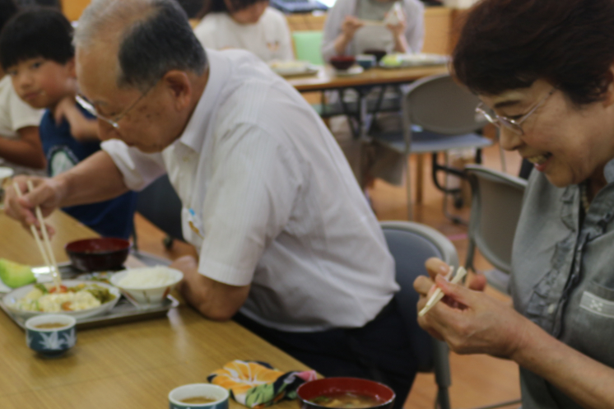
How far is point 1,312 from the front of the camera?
177cm

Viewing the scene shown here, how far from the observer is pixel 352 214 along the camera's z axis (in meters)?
1.93

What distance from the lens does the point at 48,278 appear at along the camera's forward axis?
194 cm

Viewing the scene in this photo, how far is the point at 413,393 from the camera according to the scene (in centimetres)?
309

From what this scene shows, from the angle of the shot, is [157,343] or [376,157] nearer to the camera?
[157,343]

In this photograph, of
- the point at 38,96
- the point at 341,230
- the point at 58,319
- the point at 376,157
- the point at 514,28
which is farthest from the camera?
the point at 376,157

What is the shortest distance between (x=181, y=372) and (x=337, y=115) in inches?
149

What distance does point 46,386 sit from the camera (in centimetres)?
144

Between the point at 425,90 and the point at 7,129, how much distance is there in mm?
2105

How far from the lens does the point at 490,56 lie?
1227 mm

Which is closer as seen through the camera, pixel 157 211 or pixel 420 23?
pixel 157 211

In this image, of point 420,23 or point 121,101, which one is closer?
point 121,101

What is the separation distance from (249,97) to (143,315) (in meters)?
0.47

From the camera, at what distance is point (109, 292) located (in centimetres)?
177

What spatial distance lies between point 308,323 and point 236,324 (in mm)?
256

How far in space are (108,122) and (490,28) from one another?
2.86ft

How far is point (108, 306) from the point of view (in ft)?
5.64

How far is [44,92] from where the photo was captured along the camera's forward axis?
2.82 meters

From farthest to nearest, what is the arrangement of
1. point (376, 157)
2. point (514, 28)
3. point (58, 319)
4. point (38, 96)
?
point (376, 157) > point (38, 96) > point (58, 319) > point (514, 28)

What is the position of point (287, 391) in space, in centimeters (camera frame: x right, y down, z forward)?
(-3, 28, 138)

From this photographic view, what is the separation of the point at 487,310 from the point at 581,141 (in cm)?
26

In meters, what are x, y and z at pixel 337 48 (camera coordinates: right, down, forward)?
(0.18, -0.94, 5.62)

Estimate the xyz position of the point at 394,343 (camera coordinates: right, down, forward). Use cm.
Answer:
(19, 30, 197)
